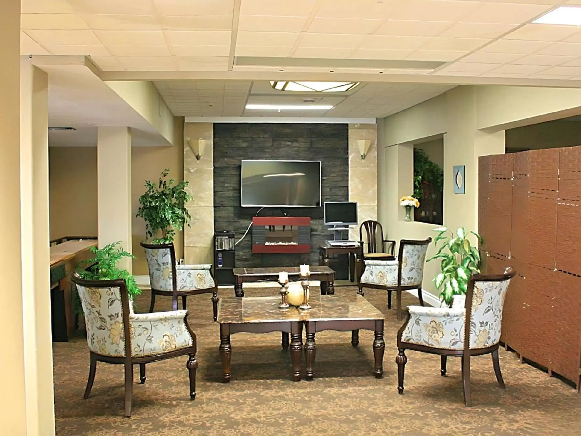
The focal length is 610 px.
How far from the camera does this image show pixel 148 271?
937cm

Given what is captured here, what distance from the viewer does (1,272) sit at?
180cm

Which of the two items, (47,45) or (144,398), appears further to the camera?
(144,398)

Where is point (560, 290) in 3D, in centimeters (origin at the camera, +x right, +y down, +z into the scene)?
(221, 60, 492)

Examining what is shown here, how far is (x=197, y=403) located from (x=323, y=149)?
6.48 meters

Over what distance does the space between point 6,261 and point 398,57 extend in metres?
2.35

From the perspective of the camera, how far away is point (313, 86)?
693 centimetres

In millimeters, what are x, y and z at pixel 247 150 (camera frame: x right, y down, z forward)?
(-727, -1137, 10218)

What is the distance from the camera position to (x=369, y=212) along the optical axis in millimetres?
10428

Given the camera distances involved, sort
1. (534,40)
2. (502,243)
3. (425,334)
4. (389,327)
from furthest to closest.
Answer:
(389,327), (502,243), (425,334), (534,40)

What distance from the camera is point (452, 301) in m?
5.40

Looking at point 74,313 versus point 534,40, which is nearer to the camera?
point 534,40

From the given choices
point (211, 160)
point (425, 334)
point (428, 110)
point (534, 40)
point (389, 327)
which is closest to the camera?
point (534, 40)

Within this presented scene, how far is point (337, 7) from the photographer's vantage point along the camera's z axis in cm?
248

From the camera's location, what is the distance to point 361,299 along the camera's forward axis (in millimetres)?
5886

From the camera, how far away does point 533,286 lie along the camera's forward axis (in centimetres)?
533

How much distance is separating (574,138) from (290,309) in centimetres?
603

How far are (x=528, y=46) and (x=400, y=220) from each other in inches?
260

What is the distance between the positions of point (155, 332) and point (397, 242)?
237 inches

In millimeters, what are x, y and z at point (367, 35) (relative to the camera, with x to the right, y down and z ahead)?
(373, -879, 2913)

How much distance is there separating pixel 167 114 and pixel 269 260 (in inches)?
118

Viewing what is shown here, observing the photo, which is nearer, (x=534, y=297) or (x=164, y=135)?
(x=534, y=297)

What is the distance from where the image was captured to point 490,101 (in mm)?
6182
